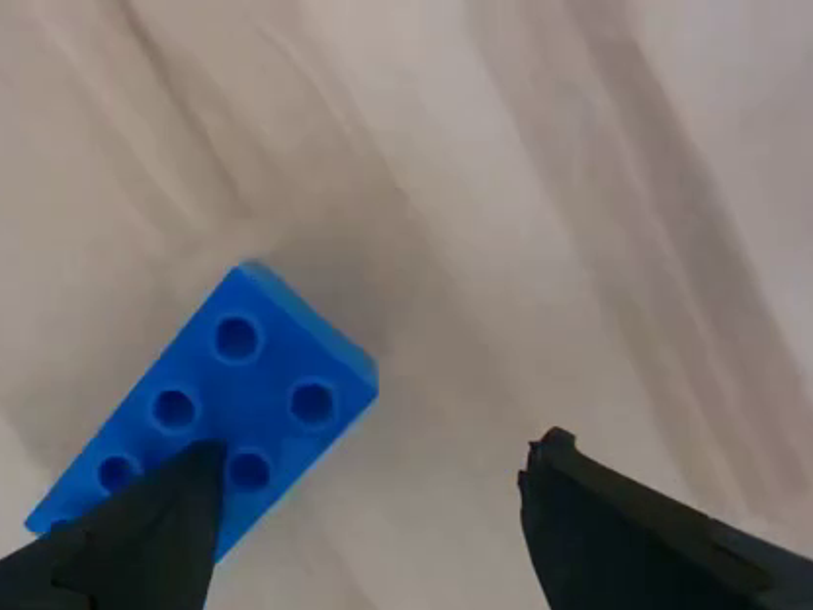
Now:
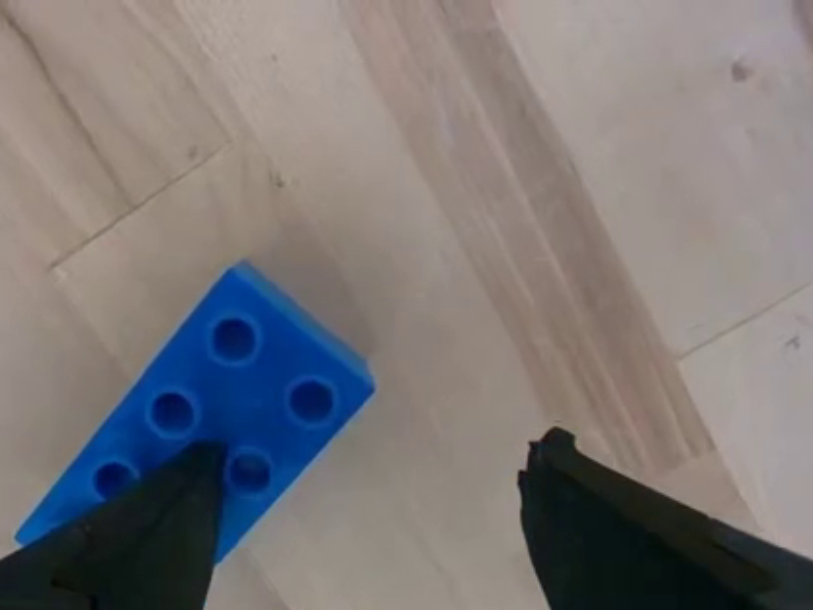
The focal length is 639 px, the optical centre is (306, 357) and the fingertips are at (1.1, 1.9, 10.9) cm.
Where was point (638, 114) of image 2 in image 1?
[776, 118]
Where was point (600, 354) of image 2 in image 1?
[725, 374]
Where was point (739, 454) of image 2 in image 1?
out of view
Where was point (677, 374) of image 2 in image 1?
[810, 397]
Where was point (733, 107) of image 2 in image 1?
out of view
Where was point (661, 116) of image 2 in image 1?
[801, 120]
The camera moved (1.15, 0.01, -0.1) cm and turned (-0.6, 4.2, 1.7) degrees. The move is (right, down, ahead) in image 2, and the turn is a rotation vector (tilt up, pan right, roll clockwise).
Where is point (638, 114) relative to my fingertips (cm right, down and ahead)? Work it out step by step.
In image 1: (776, 118)
Lens distortion: small
Corrected for the turn = (776, 118) rotated by (0.6, -4.2, -1.7) degrees = (702, 110)
Disparity in x = 702 - 638 = 64 px
Pixels from centre = 702 - 306 = 396 px
Depth = (focal length * move right - pixels from centre * move ahead) / disparity = (639 * 1.15 - 396 * (-0.1)) / 64 = (734.85 - (-39.6)) / 64 = 774.45 / 64 = 12.1 cm
Right of the camera ~ 6.4 cm
Down from the camera ~ -4.7 cm
From the fingertips = (right, down, depth) - fingertips = (6.4, -4.7, 12.1) - (1.1, 1.9, 10.9) = (5.3, -6.6, 1.2) cm
If I closed now, would that point be between the fingertips? no
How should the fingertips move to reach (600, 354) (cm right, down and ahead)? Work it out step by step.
In image 1: (725, 374)
Lens distortion: small
Corrected for the turn = (725, 374) rotated by (0.6, -4.2, -1.7) degrees = (661, 355)
Disparity in x = 661 - 600 = 61 px
Pixels from centre = 661 - 306 = 355 px
Depth = (focal length * move right - pixels from centre * move ahead) / disparity = (639 * 1.15 - 355 * (-0.1)) / 61 = (734.85 - (-35.5)) / 61 = 770.35 / 61 = 12.6 cm
Right of the camera = (x - centre x) * depth / focal length = (600 - 306) * 12.6 / 639 = 5.8 cm
Down from the camera = (y - centre y) * depth / focal length = (354 - 357) * 12.6 / 639 = -0.1 cm
From the fingertips = (right, down, depth) - fingertips = (5.8, -0.1, 12.6) - (1.1, 1.9, 10.9) = (4.7, -2.0, 1.7) cm
If I closed now, would that point be between the fingertips? no
